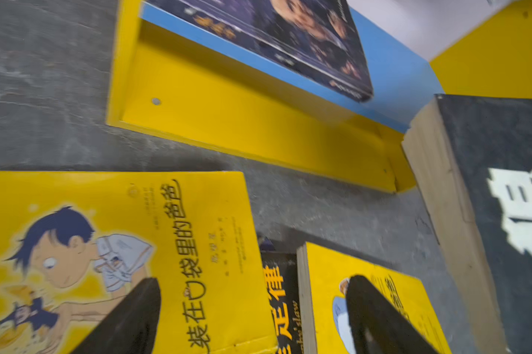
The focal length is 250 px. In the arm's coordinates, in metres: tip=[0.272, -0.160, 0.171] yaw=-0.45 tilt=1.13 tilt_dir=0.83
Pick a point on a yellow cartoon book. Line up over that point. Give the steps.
Yellow cartoon book: pixel (326, 267)
Going straight down, the gripper lands at: (146, 313)
Gap right in the picture ≈ 0.168 m
Gap up in the picture ≈ 0.040 m
Picture right, in the arm's axes = (cos(yaw), sin(yaw)) = (cos(-0.45), sin(-0.45)) = (0.900, -0.435)
Picture up, in the arm's axes = (-sin(yaw), cos(yaw)) = (0.435, 0.900)
Move = gap right · picture right + gap up · picture up = 0.168 · (0.900, -0.435) + 0.040 · (0.435, 0.900) = (0.169, -0.037) m
New position = tip + move = (0.272, -0.160) + (0.169, -0.037) = (0.441, -0.197) m
Length of the move = √(0.169² + (-0.037)²) = 0.173 m
Lined up already (within 0.02 m)? 0.173 ≥ 0.02, so no
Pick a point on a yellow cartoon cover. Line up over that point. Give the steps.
Yellow cartoon cover: pixel (59, 239)
Going straight down, the gripper lands at: (146, 313)
Gap right in the picture ≈ -0.075 m
Gap up in the picture ≈ 0.041 m
Picture right, in the arm's axes = (cos(yaw), sin(yaw)) = (cos(-0.45), sin(-0.45)) = (0.900, -0.435)
Picture up, in the arm's axes = (-sin(yaw), cos(yaw)) = (0.435, 0.900)
Move = gap right · picture right + gap up · picture up = -0.075 · (0.900, -0.435) + 0.041 · (0.435, 0.900) = (-0.050, 0.070) m
New position = tip + move = (0.272, -0.160) + (-0.050, 0.070) = (0.222, -0.090) m
Length of the move = √((-0.050)² + 0.070²) = 0.086 m
Lined up already (within 0.02 m)? 0.086 ≥ 0.02, so no
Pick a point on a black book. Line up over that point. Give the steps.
Black book: pixel (504, 157)
Going straight down, the gripper lands at: (146, 313)
Gap right in the picture ≈ 0.145 m
Gap up in the picture ≈ 0.069 m
Picture right, in the arm's axes = (cos(yaw), sin(yaw)) = (cos(-0.45), sin(-0.45)) = (0.900, -0.435)
Picture up, in the arm's axes = (-sin(yaw), cos(yaw)) = (0.435, 0.900)
Move = gap right · picture right + gap up · picture up = 0.145 · (0.900, -0.435) + 0.069 · (0.435, 0.900) = (0.161, -0.001) m
New position = tip + move = (0.272, -0.160) + (0.161, -0.001) = (0.433, -0.161) m
Length of the move = √(0.161² + (-0.001)²) = 0.161 m
Lined up already (within 0.02 m)? 0.161 ≥ 0.02, so no
